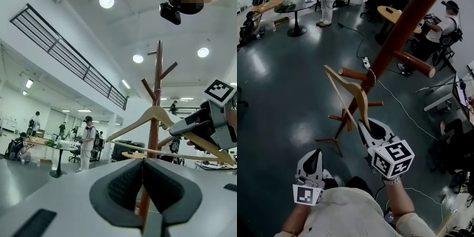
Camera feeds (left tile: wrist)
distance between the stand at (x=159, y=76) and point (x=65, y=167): 3.64 m.
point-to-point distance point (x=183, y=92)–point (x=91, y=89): 7.39 m.
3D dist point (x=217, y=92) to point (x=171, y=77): 7.05 m.
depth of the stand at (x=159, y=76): 0.33 m.
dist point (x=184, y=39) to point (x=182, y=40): 0.11 m.
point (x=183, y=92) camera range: 6.51 m.
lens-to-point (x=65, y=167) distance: 2.81 m.
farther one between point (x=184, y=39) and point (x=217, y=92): Point (x=184, y=39).
